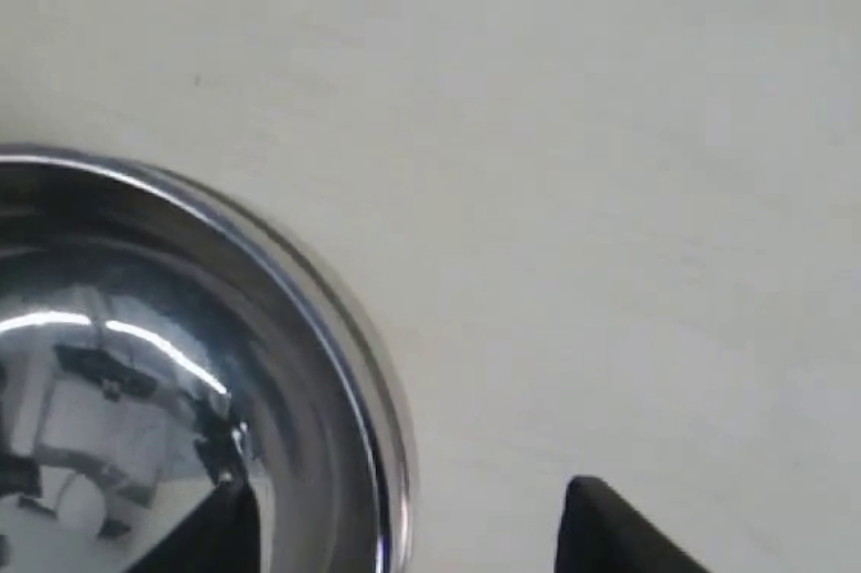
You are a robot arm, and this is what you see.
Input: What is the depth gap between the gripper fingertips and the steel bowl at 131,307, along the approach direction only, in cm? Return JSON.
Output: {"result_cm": 5.2}
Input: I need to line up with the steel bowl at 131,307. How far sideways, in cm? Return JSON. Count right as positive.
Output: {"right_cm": -5.9}
